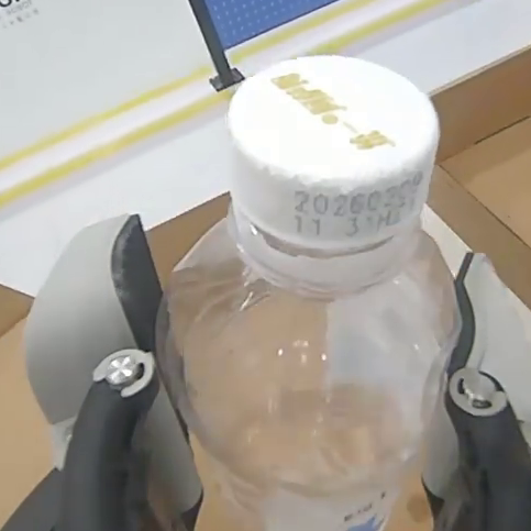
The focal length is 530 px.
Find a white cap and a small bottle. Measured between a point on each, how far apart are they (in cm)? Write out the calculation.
White cap: pixel (336, 140), depth ≈ 7.9 cm
Small bottle: pixel (311, 321), depth ≈ 9.5 cm
Difference in the image plane ≈ 2.9 cm
Depth difference = 9.5 - 7.9 = 1.6 cm
Straight-line distance = √(difference in the image plane² + depth difference²) = √(2.9² + 1.6²) = 3.3 cm
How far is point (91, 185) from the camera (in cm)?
203.3
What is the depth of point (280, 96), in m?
0.086
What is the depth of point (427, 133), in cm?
8.0
